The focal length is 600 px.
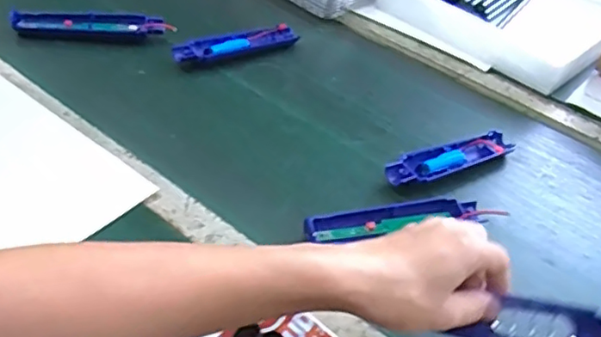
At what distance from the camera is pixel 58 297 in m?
0.270

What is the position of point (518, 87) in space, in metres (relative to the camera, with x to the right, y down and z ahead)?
(0.281, -0.105, 0.779)

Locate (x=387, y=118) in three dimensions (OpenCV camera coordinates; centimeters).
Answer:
(10.3, -6.0, 71.7)

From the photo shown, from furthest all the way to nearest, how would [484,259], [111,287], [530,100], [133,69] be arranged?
[530,100] → [133,69] → [484,259] → [111,287]

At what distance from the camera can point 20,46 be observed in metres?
0.703

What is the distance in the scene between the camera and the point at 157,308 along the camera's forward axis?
29.6cm

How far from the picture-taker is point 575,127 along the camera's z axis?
28.91 inches

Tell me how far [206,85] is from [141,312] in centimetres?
44.2

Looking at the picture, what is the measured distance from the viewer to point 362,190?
603 millimetres

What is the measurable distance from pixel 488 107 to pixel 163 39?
0.415 metres

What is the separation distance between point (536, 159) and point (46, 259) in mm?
555

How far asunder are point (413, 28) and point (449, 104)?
0.154 meters

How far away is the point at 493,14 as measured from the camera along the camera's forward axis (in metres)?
0.884

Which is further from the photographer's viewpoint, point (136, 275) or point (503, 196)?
point (503, 196)

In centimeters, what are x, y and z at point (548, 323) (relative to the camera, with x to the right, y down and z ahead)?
(17.1, 10.7, 41.7)

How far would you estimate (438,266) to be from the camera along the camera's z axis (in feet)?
1.217

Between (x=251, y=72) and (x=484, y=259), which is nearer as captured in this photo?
(x=484, y=259)

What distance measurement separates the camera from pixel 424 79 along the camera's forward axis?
2.608 feet

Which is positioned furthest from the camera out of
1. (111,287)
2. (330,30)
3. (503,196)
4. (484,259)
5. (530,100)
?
(330,30)

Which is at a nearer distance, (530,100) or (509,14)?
(530,100)

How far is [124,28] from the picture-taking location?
737 millimetres

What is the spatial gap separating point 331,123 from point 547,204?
0.243 metres

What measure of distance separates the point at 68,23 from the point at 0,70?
115mm
